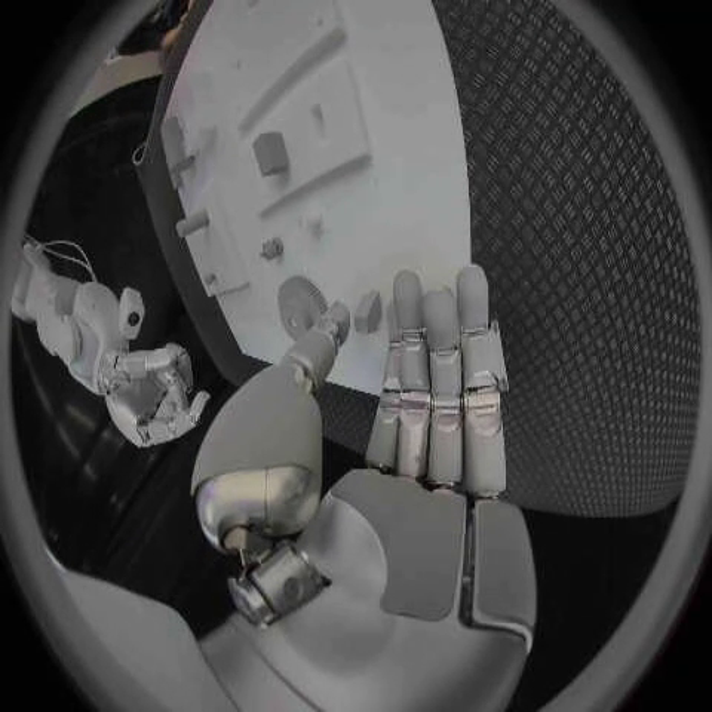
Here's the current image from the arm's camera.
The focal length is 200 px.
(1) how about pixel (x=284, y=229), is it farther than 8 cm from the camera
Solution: yes
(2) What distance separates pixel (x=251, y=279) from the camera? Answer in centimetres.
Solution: 20.7 cm
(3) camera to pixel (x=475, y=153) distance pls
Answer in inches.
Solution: 2.8 in
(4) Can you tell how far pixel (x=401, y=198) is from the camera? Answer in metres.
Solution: 0.099 m
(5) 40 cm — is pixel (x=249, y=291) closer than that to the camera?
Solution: yes
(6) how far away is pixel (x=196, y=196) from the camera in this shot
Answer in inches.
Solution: 7.1 in
